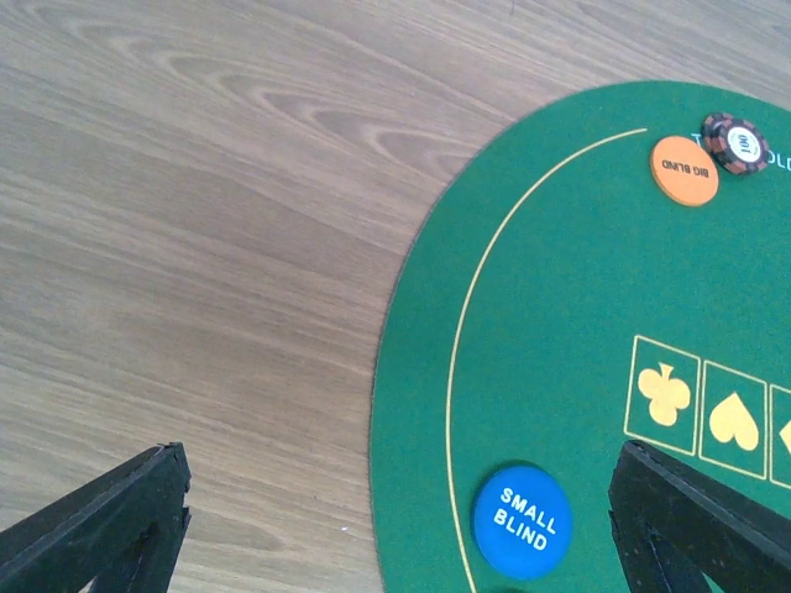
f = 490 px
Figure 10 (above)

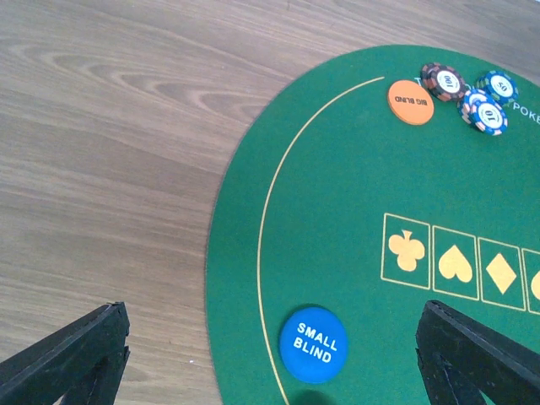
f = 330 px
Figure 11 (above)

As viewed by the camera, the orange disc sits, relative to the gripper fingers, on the right.
